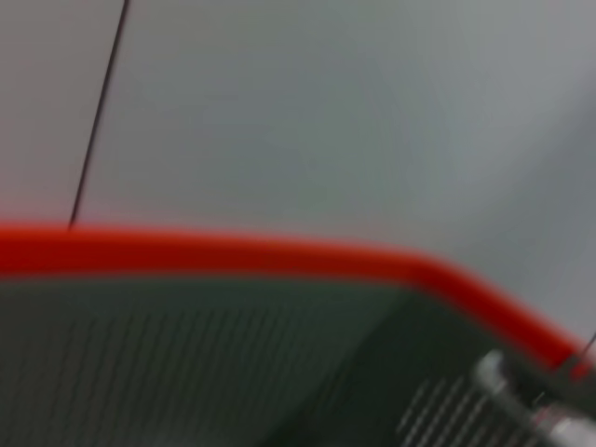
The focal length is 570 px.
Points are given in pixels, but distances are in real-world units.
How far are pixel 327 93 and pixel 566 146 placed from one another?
11.46 inches

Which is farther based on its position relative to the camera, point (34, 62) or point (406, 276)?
point (406, 276)

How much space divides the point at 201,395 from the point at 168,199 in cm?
14.7

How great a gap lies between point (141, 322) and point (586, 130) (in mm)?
427

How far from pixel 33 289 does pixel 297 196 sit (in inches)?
6.32

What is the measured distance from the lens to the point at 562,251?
622 millimetres

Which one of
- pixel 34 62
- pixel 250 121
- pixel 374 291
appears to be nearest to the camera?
pixel 34 62

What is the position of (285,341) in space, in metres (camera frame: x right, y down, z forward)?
(-0.005, 0.079, 0.393)

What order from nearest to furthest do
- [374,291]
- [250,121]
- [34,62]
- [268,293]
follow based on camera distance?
[34,62]
[250,121]
[268,293]
[374,291]

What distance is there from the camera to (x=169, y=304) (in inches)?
12.79

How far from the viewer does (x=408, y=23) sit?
1.111ft

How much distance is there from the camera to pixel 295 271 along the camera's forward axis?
37.1 centimetres

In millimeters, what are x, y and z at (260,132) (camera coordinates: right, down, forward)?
(-18, -53, 317)

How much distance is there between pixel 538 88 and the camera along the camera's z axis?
0.444 m

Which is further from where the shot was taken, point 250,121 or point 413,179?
point 413,179

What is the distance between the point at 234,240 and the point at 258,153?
0.183 ft

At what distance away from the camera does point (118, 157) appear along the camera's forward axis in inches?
10.92

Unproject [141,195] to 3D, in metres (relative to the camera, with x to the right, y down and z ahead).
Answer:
(-0.078, -0.017, 0.294)

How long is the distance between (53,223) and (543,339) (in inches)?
12.29

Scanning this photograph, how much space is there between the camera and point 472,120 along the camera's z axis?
0.418 metres

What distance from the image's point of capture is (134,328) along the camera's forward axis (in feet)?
1.046

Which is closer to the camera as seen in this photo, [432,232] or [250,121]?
[250,121]

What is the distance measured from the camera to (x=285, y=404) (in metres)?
0.432
